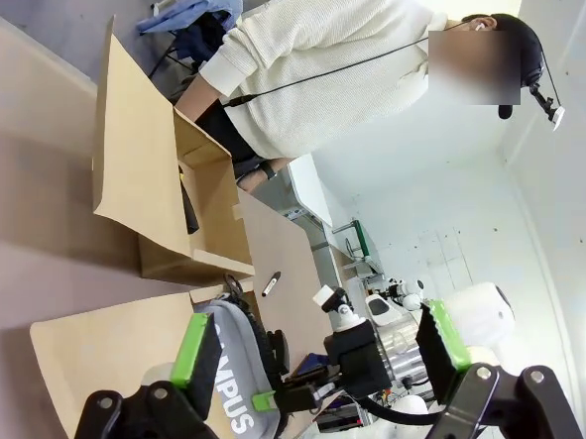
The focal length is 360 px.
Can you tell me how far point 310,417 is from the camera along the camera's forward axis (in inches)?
30.12

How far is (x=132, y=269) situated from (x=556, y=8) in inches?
111.46

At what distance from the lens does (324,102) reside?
84.9cm

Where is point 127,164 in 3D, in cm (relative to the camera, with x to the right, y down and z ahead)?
(-15.4, -5.2, 30.8)

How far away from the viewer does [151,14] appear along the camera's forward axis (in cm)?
225.0

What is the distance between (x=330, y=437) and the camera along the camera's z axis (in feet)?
3.20

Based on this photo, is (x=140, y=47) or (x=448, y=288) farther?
(x=448, y=288)

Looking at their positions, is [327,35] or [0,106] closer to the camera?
[0,106]

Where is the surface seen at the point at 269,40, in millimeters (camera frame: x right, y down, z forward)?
(-53, -388, 713)

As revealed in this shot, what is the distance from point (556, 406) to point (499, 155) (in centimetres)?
405.9

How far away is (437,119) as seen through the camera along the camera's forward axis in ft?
9.54

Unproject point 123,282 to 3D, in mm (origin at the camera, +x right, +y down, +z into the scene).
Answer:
(-212, 79, 412)

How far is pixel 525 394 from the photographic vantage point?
76 millimetres

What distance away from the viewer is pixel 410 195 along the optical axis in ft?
12.02

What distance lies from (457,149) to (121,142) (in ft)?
11.77

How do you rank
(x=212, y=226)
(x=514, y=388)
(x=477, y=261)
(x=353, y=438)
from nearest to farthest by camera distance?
(x=514, y=388), (x=212, y=226), (x=353, y=438), (x=477, y=261)

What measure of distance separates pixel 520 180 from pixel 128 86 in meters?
3.77

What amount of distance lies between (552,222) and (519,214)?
0.50m

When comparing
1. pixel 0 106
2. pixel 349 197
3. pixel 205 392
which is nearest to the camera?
pixel 205 392

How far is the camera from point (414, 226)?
356.7 cm

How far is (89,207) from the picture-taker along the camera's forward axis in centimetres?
39.5

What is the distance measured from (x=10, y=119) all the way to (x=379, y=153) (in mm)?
3168

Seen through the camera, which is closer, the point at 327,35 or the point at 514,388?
the point at 514,388
